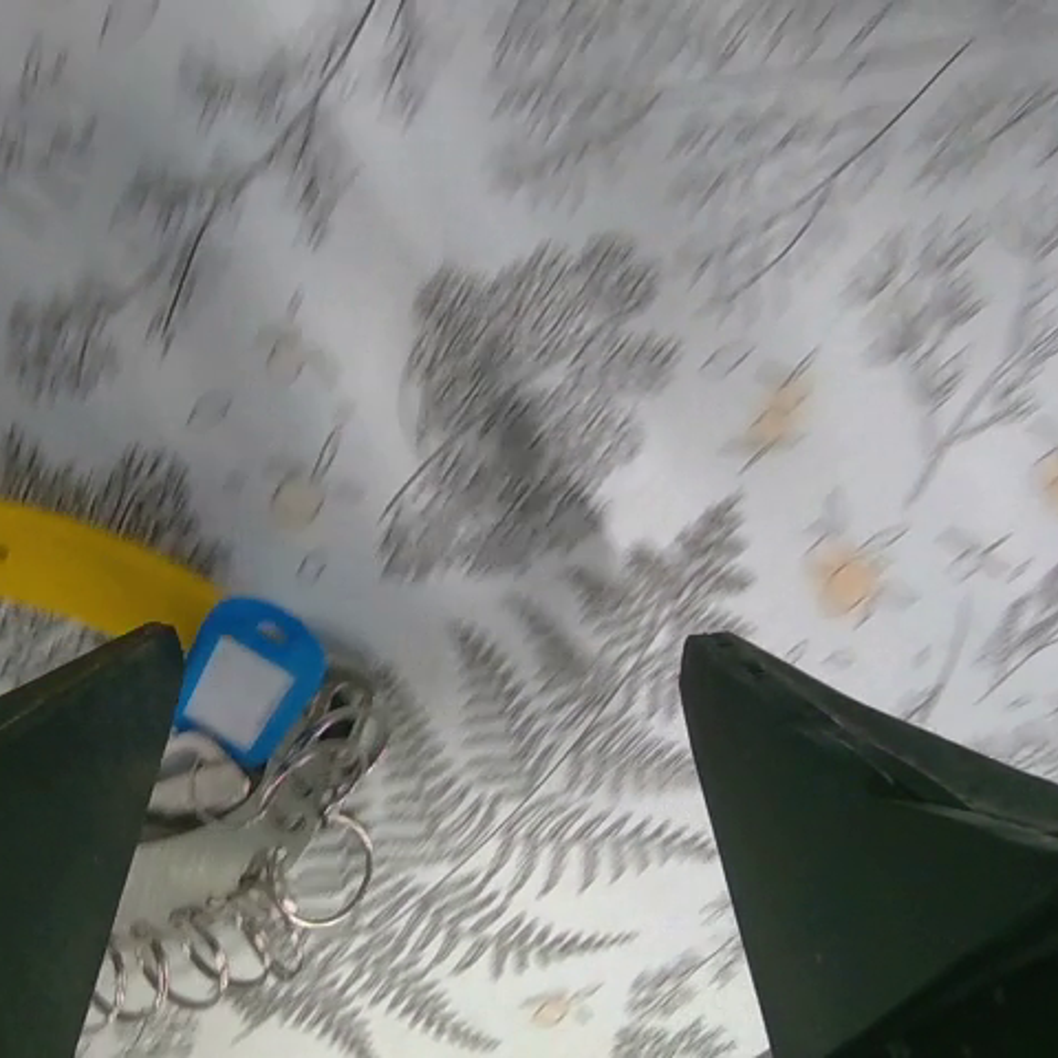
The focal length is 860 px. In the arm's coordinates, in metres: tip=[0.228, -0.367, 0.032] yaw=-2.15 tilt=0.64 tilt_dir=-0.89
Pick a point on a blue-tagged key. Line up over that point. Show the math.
Blue-tagged key: pixel (254, 673)
Spot straight below the gripper: (403, 604)
Offset right in the picture ≈ -0.029 m
Offset up in the picture ≈ -0.005 m
Picture right, in the arm's axes = (cos(yaw), sin(yaw)) = (cos(-2.15), sin(-2.15)) = (-0.547, -0.837)
Picture up, in the arm's axes = (-sin(yaw), cos(yaw)) = (0.837, -0.547)
Move = offset right × picture right + offset up × picture up = -0.029 × (-0.547, -0.837) + (-0.005) × (0.837, -0.547) = (0.012, 0.027) m
Target = tip + move = (0.228, -0.367) + (0.012, 0.027) = (0.240, -0.340) m
Length of the move = √(0.012² + 0.027²) = 0.030 m
Lined up already (within 0.02 m)? 0.030 ≥ 0.02, so no
